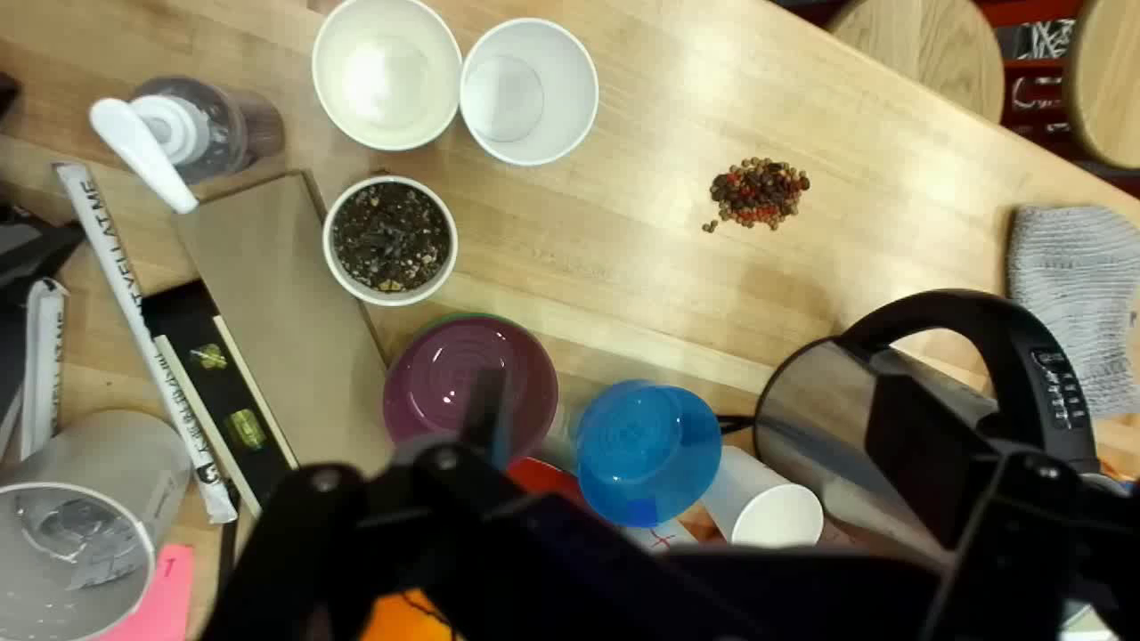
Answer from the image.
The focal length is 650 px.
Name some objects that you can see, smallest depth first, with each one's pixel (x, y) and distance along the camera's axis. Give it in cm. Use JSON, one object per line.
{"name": "white paper cup", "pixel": [85, 519], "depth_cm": 39.9}
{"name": "white bowl", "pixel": [358, 290], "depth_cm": 40.9}
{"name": "white bowl", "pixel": [386, 73], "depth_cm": 41.8}
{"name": "white paper cup", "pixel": [529, 87], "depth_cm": 44.8}
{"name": "brown cardboard box", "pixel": [307, 345], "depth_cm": 44.9}
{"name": "purple bowl", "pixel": [427, 390], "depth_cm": 48.2}
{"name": "white paper cup", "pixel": [748, 502], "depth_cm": 50.0}
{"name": "peppercorn pile", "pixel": [767, 191], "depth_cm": 52.1}
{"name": "blue plastic bowl", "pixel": [647, 450], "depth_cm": 55.8}
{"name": "gray knit fabric", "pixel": [1077, 270], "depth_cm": 63.3}
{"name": "round wooden stool", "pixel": [949, 47], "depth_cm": 88.8}

